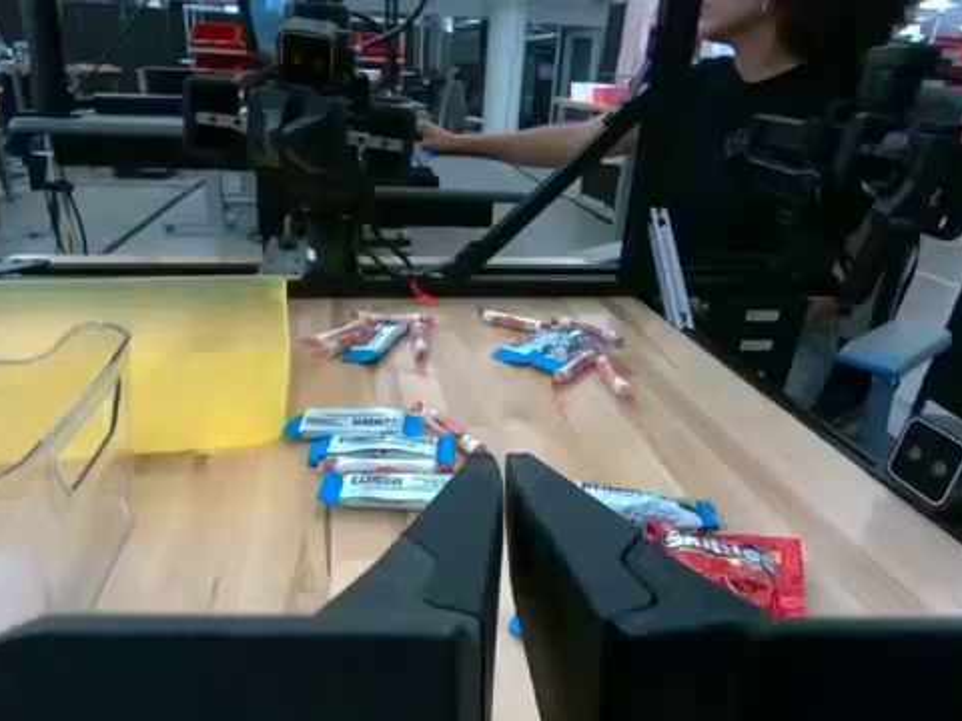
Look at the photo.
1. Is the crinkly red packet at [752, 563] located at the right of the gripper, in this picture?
yes
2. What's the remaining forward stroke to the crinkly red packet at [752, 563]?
180 mm
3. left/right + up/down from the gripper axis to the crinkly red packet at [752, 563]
right: 147 mm, down: 153 mm
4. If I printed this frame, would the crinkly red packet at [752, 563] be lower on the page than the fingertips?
yes
